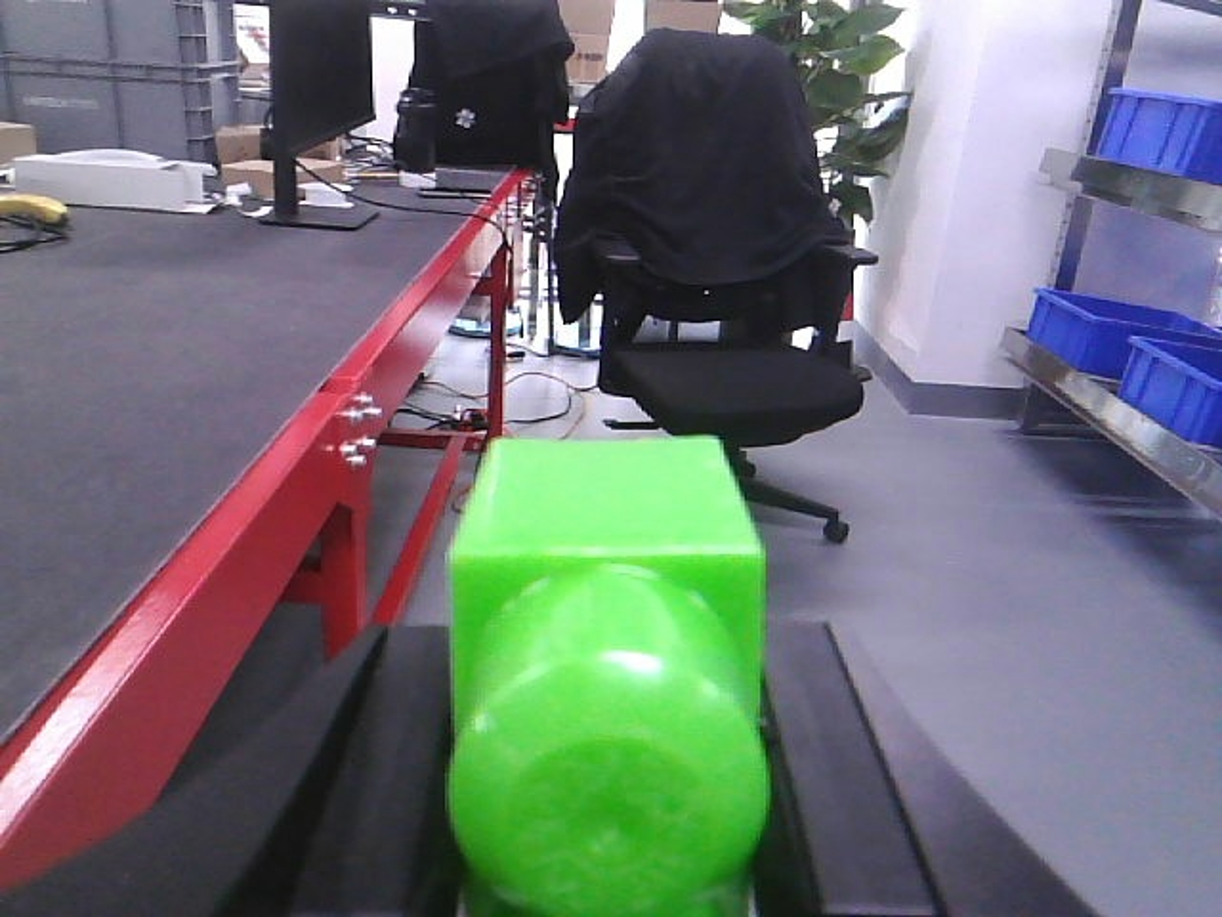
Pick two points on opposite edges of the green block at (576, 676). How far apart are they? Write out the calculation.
Real size ≈ 2.9 cm
Edge pixels: (451, 676), (762, 676)
Size in pixels = 762 − 451 = 311 px
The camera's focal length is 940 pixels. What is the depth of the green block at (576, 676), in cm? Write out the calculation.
Depth = focal length × real size ÷ size in pixels = 940 × 2.9 ÷ 311 = 8.8 cm
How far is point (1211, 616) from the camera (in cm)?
206.0
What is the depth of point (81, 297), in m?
1.207
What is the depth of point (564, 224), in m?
2.183
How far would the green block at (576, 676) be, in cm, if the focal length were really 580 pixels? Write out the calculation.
Depth = focal length × real size ÷ size in pixels = 580 × 2.9 ÷ 311 = 5.4 cm
